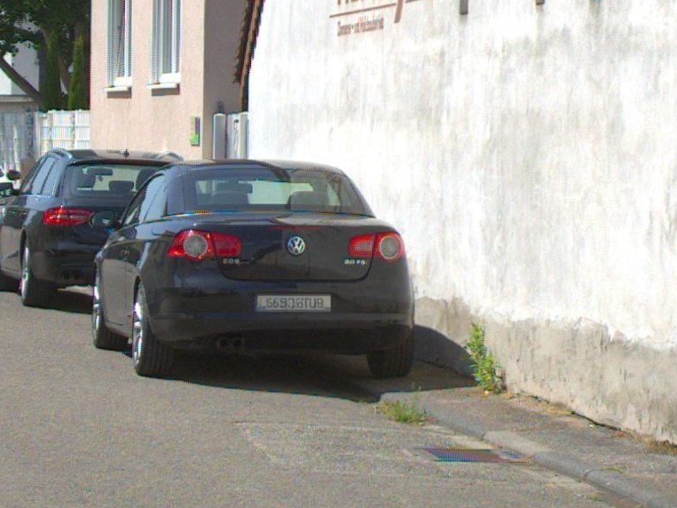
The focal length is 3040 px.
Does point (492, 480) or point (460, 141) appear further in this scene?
point (460, 141)

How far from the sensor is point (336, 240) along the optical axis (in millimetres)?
19070

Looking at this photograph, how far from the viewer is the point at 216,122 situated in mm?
34875

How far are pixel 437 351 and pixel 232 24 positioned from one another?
14578 mm

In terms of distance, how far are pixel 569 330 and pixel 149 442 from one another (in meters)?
3.49

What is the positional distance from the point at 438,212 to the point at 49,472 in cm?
803

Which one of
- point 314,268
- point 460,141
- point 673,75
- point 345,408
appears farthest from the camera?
point 460,141

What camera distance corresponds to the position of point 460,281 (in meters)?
20.6

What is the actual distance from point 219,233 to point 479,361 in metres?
2.09

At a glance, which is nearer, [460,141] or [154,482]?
[154,482]

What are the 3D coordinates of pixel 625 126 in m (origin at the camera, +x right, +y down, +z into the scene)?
(1.56, -0.69, 16.53)

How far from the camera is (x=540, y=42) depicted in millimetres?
18496

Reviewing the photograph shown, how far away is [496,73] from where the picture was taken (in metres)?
19.6

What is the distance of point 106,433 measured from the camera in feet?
50.9

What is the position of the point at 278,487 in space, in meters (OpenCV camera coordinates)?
(-0.27, 1.01, 13.37)

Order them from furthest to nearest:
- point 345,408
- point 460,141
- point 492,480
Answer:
point 460,141 > point 345,408 > point 492,480

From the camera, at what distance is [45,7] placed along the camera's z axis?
5371 cm

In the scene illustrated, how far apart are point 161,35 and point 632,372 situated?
73.0 ft

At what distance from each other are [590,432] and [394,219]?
3192 millimetres

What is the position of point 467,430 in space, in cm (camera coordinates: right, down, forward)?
(72, 98, 1709)

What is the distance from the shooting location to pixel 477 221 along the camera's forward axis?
66.1 feet

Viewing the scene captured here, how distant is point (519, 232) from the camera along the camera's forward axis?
19.0 meters

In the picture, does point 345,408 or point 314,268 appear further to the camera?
point 314,268
